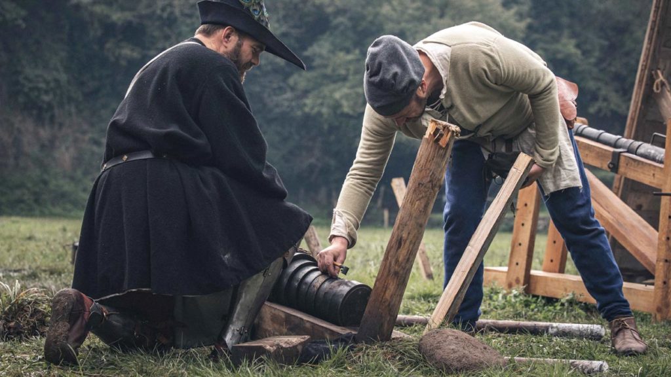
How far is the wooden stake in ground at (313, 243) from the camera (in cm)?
587.9
